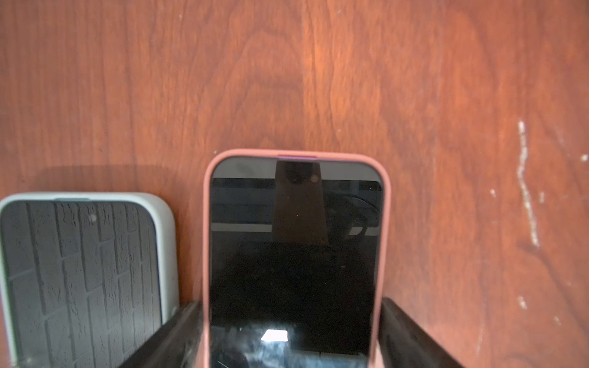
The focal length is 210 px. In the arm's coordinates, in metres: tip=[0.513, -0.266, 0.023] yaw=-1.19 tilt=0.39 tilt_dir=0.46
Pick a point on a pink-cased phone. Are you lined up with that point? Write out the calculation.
Pink-cased phone: pixel (273, 154)
Going straight down, the gripper lands at: (291, 302)
Gap right in the picture ≈ -0.007 m
Gap up in the picture ≈ 0.063 m
Picture right, in the arm's axes = (cos(yaw), sin(yaw)) = (cos(-1.19), sin(-1.19)) = (0.372, -0.928)
Picture up, in the arm's axes = (-sin(yaw), cos(yaw)) = (0.928, 0.372)
Move = gap right · picture right + gap up · picture up = -0.007 · (0.372, -0.928) + 0.063 · (0.928, 0.372) = (0.056, 0.030) m
Goal = tip + move = (0.513, -0.266) + (0.056, 0.030) = (0.569, -0.236) m
Distance to move = √(0.056² + 0.030²) = 0.064 m
Lined up (within 0.02 m)? 0.064 ≥ 0.02, so no
